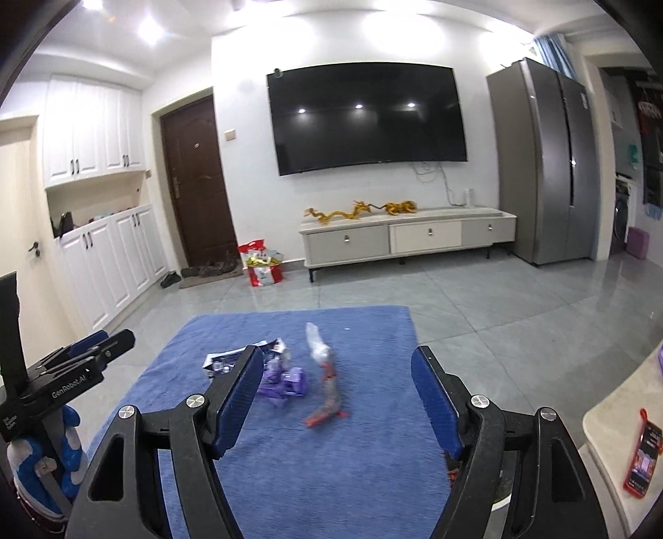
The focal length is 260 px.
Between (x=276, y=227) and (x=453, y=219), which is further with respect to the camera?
(x=276, y=227)

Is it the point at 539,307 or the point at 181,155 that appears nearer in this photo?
the point at 539,307

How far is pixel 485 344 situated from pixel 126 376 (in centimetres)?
200.1

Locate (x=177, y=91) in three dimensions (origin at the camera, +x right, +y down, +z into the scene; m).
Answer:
(-1.723, -2.064, 1.760)

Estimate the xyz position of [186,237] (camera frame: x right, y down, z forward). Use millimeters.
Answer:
(-1810, -550, 2665)

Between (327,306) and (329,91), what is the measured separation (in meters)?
1.611

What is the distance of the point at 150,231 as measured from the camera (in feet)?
7.310

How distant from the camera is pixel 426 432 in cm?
28.2

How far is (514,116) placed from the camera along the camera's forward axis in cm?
138.4

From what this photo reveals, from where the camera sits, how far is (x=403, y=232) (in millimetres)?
1823

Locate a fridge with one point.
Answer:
(546,165)

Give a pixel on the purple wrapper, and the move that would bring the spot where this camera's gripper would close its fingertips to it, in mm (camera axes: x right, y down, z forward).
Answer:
(289, 381), offset (-70, 108, 225)

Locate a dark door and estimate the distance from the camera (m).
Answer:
(194, 186), 2.433 m

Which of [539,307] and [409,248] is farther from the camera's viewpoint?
[409,248]

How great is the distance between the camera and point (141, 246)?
2.082 metres

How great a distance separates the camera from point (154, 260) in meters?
2.303

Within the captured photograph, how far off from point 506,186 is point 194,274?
3242mm

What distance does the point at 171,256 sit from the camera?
99.28 inches

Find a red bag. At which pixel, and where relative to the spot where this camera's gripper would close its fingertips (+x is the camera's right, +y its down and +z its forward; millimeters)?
(260, 265), offset (-598, -175, 1822)

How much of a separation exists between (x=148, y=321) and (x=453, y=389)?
2.302 metres

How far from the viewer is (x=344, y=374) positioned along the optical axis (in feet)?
1.346

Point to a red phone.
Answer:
[642,460]

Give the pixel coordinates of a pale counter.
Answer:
(613, 419)
